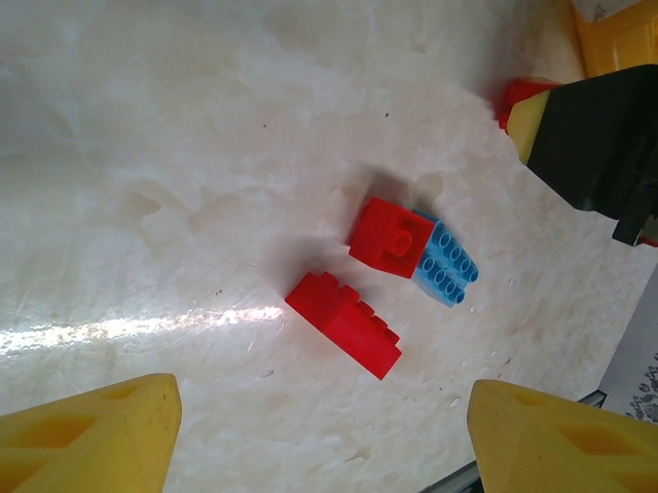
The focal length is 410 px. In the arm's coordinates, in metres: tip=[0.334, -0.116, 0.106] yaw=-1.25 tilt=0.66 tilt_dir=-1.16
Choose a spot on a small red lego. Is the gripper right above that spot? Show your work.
Small red lego: at (391, 236)
Going straight down, the gripper lands at: (185, 263)
Offset right in the image ≈ 0.090 m
Offset up in the image ≈ -0.001 m
Image right, in the arm's axes = (cos(yaw), sin(yaw)) = (cos(-1.25), sin(-1.25)) = (0.315, -0.949)
Image up, in the arm's axes = (-sin(yaw), cos(yaw)) = (0.949, 0.315)
Move = offset right × image right + offset up × image up = 0.090 × (0.315, -0.949) + (-0.001) × (0.949, 0.315) = (0.027, -0.086) m
Goal = tip + move = (0.334, -0.116) + (0.027, -0.086) = (0.361, -0.202) m
Distance to move = √(0.027² + (-0.086)²) = 0.090 m
Lined up (within 0.02 m)? 0.090 ≥ 0.02, so no
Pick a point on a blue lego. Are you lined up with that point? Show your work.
Blue lego: at (447, 265)
Going straight down, the gripper lands at: (185, 263)
Offset right in the image ≈ 0.144 m
Offset up in the image ≈ -0.032 m
Image right, in the arm's axes = (cos(yaw), sin(yaw)) = (cos(-1.25), sin(-1.25)) = (0.315, -0.949)
Image up, in the arm's axes = (-sin(yaw), cos(yaw)) = (0.949, 0.315)
Move = offset right × image right + offset up × image up = 0.144 × (0.315, -0.949) + (-0.032) × (0.949, 0.315) = (0.015, -0.147) m
Goal = tip + move = (0.334, -0.116) + (0.015, -0.147) = (0.349, -0.263) m
Distance to move = √(0.015² + (-0.147)²) = 0.148 m
Lined up (within 0.02 m)? 0.148 ≥ 0.02, so no
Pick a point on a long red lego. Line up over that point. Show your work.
Long red lego: at (344, 324)
Going straight down, the gripper lands at: (185, 263)
Offset right in the image ≈ 0.057 m
Offset up in the image ≈ -0.034 m
Image right, in the arm's axes = (cos(yaw), sin(yaw)) = (cos(-1.25), sin(-1.25)) = (0.315, -0.949)
Image up, in the arm's axes = (-sin(yaw), cos(yaw)) = (0.949, 0.315)
Move = offset right × image right + offset up × image up = 0.057 × (0.315, -0.949) + (-0.034) × (0.949, 0.315) = (-0.014, -0.065) m
Goal = tip + move = (0.334, -0.116) + (-0.014, -0.065) = (0.320, -0.181) m
Distance to move = √((-0.014)² + (-0.065)²) = 0.066 m
Lined up before the move (within 0.02 m)? 0.066 ≥ 0.02, so no
